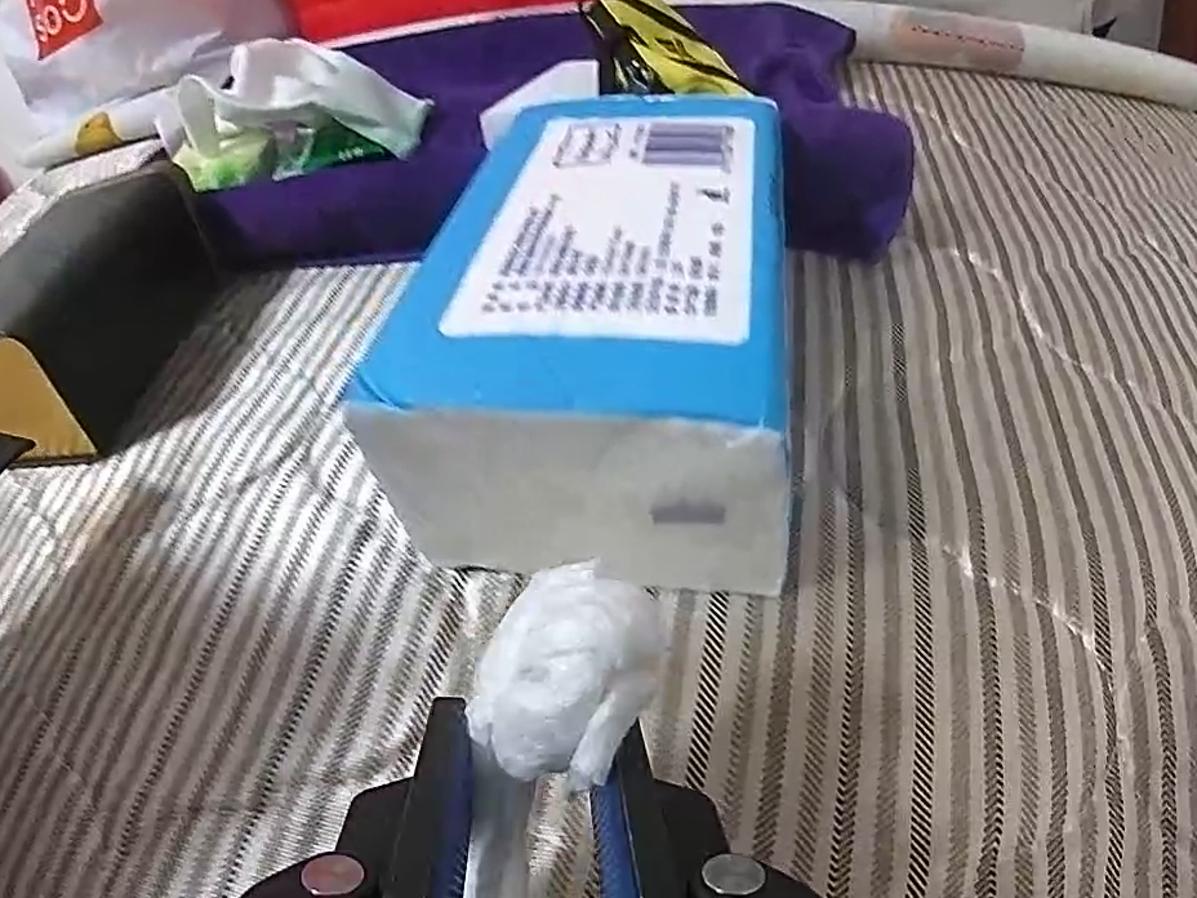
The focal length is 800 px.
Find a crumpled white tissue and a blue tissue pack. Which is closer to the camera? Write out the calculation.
Crumpled white tissue: at (563, 676), depth ≈ 9.9 cm
Blue tissue pack: at (608, 315), depth ≈ 15.7 cm
Compare the depths: 9.9 < 15.7
Closer to the camera: crumpled white tissue
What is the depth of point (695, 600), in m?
0.179
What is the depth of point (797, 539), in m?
0.186
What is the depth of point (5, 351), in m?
0.219
